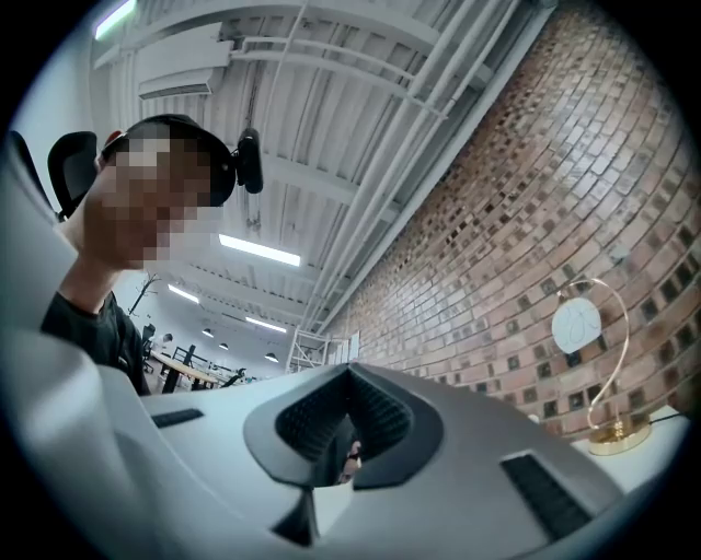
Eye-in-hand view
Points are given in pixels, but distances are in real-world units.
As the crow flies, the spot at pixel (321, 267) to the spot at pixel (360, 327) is 1.7 m.
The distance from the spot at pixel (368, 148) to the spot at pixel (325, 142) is 0.5 m.
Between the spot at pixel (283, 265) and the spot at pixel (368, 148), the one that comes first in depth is the spot at pixel (368, 148).
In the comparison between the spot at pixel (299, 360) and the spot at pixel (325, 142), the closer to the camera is the spot at pixel (325, 142).
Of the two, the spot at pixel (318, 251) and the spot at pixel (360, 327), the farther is the spot at pixel (318, 251).
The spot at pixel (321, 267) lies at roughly 3.1 m from the camera.
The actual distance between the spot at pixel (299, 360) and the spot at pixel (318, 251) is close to 1.9 m.
